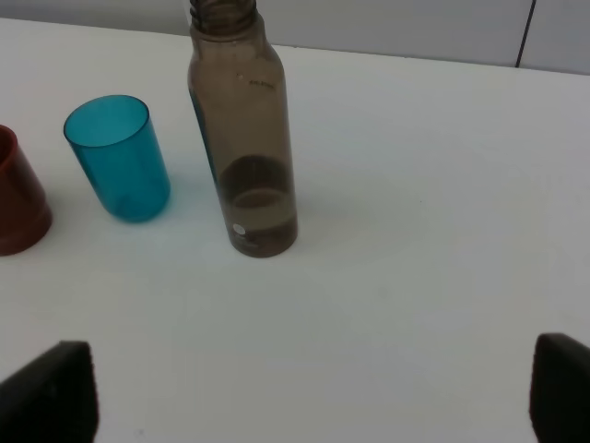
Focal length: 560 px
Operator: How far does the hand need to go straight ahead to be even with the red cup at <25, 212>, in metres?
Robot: About 0.332 m.
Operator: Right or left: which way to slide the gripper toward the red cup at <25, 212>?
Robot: Left.
